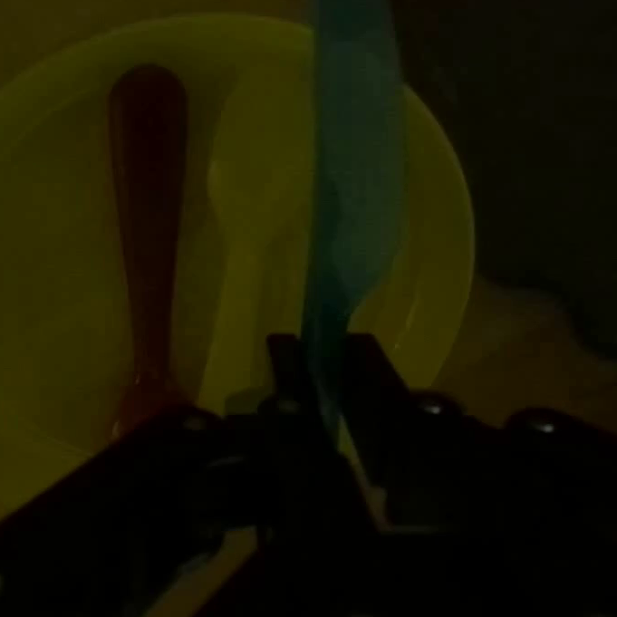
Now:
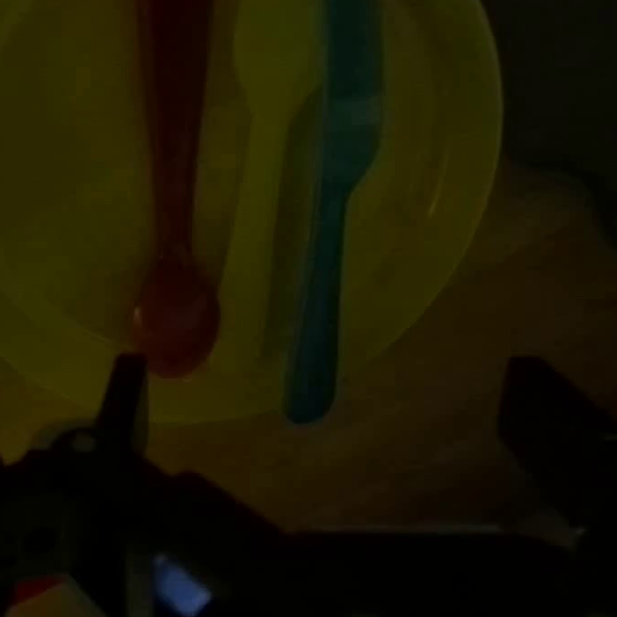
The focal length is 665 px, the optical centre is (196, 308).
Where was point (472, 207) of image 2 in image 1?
[449, 322]
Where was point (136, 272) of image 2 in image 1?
[113, 389]
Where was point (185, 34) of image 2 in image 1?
[157, 172]
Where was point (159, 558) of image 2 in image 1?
on the gripper
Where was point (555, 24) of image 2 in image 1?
[524, 153]
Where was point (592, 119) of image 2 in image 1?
[564, 237]
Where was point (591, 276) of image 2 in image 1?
[571, 372]
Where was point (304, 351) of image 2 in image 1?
hidden
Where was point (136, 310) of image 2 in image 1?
[114, 426]
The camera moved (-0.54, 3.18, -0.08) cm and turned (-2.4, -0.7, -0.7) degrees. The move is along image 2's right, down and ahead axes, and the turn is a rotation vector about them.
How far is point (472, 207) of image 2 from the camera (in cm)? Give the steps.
In image 1: (449, 322)
Lens distortion: small
Corrected for the turn = (449, 322) rotated by (2.4, 0.7, 0.7) degrees = (458, 297)
Disparity in y = 297 - 207 = 90 px
Pixels from centre = 297 - 308 = -11 px
Depth = (focal length * move down - pixels from centre * move ahead) / disparity = (665 * 3.18 - (-11) * (-0.08)) / 90 = (2114.7 - 0.88) / 90 = 2113.82 / 90 = 23.5 cm
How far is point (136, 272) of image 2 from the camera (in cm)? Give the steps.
In image 1: (113, 389)
Lens distortion: small
Corrected for the turn = (113, 389) rotated by (2.4, 0.7, 0.7) degrees = (121, 360)
Disparity in y = 360 - 272 = 88 px
Pixels from centre = 360 - 308 = 52 px
Depth = (focal length * move down - pixels from centre * move ahead) / disparity = (665 * 3.18 - 52 * (-0.08)) / 88 = (2114.7 - (-4.16)) / 88 = 2118.86 / 88 = 24.1 cm
